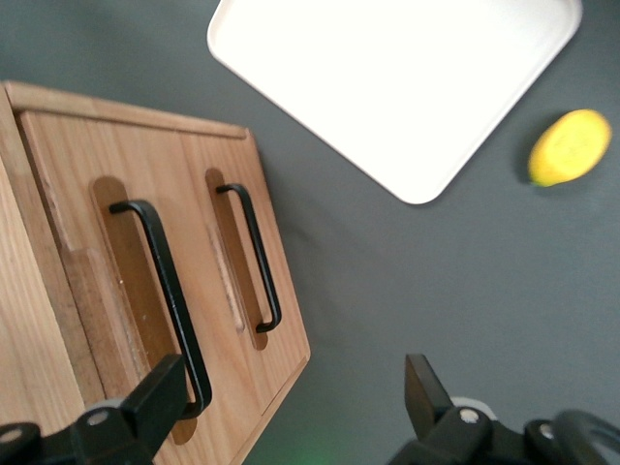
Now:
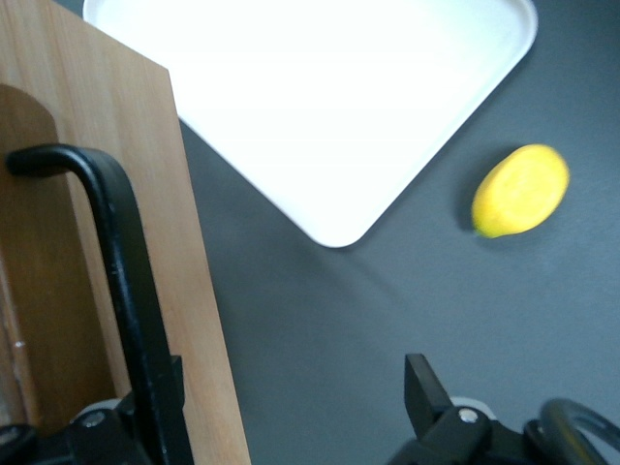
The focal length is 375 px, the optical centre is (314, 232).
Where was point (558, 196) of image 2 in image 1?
[601, 149]
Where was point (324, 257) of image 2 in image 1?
[408, 212]
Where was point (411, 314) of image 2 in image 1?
[481, 252]
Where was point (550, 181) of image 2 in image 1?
[594, 138]
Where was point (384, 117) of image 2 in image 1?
[453, 98]
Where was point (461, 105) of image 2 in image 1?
[517, 82]
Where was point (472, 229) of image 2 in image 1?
[529, 181]
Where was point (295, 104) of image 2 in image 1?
[381, 93]
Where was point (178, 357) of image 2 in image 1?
on the gripper
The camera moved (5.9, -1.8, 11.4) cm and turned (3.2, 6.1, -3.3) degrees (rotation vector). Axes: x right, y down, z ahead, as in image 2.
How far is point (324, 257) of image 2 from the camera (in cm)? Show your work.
Same point in image 1: (408, 212)
Lens distortion: small
Without the rotation = (408, 212) rotated by (-3.2, -6.1, 3.3) degrees = (367, 237)
Parallax in x = 367 - 324 = 43 px
Pixels from centre = 367 - 314 = 53 px
Depth = (focal length * move right - pixels from centre * move ahead) / parallax = (375 * 5.9 - 53 * 11.4) / 43 = (2212.5 - 604.2) / 43 = 1608.3 / 43 = 37.4 cm
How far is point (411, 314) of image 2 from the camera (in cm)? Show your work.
Same point in image 1: (481, 252)
Lens distortion: small
Without the rotation = (481, 252) rotated by (-3.2, -6.1, 3.3) degrees = (434, 280)
Parallax in y = 280 - 314 = -34 px
Pixels from centre = 280 - 232 = 48 px
Depth = (focal length * move down - pixels from centre * move ahead) / parallax = (375 * (-1.8) - 48 * 11.4) / (-34) = (-675 - 547.2) / (-34) = -1222.2 / (-34) = 35.9 cm
